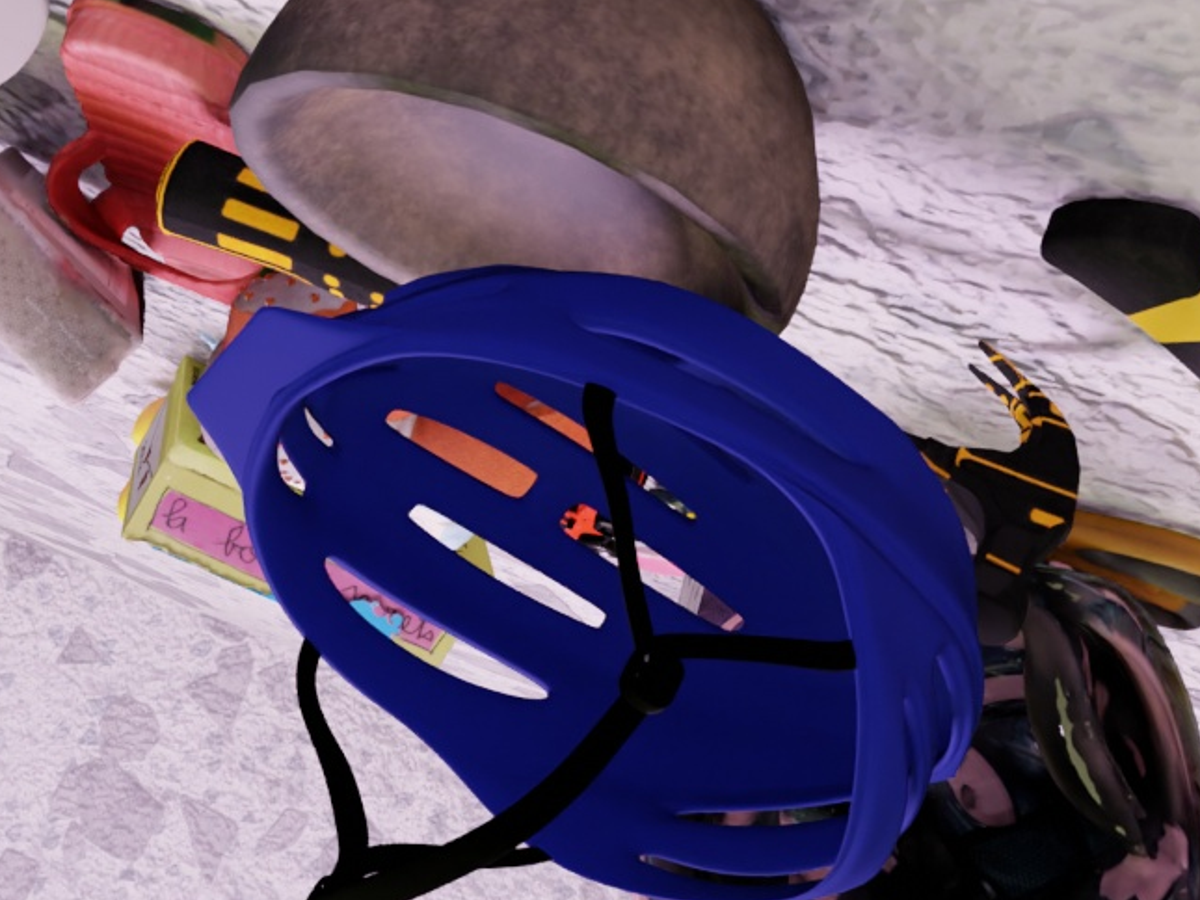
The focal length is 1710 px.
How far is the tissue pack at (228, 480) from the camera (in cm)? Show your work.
Edges: (236, 312), (490, 566)
Physical size ≈ 19.7 cm
Size in the image = √((490 - 236)² + (566 - 312)²) = 359 px
Depth = focal length · physical size / size in the image = 1710 · 19.7 / 359 = 93.8 cm
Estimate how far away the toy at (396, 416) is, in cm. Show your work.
Edges: (191, 394), (613, 434)
Physical size ≈ 17.8 cm
Size in the image = √((613 - 191)² + (434 - 394)²) = 424 px
Depth = focal length · physical size / size in the image = 1710 · 17.8 / 424 = 71.8 cm
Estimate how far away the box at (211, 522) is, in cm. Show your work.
Edges: (135, 437), (456, 640)
Physical size ≈ 23.6 cm
Size in the image = √((456 - 135)² + (640 - 437)²) = 380 px
Depth = focal length · physical size / size in the image = 1710 · 23.6 / 380 = 106.2 cm
